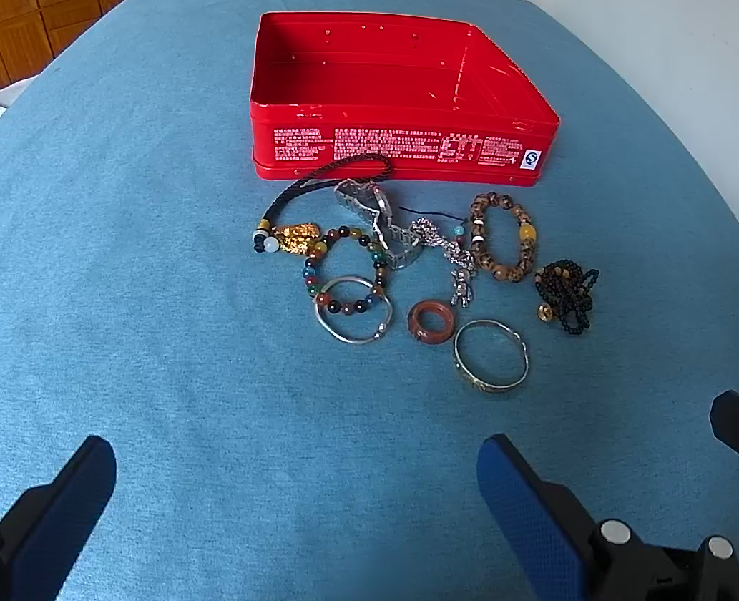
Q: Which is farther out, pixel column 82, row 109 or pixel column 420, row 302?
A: Pixel column 82, row 109 is further.
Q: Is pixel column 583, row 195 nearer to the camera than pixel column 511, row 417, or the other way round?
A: The closer one is pixel column 511, row 417.
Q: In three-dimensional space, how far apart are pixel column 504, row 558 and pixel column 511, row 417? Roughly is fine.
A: About 0.08 m, straight-line.
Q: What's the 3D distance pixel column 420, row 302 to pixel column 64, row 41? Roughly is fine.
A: Straight line: 2.58 m.
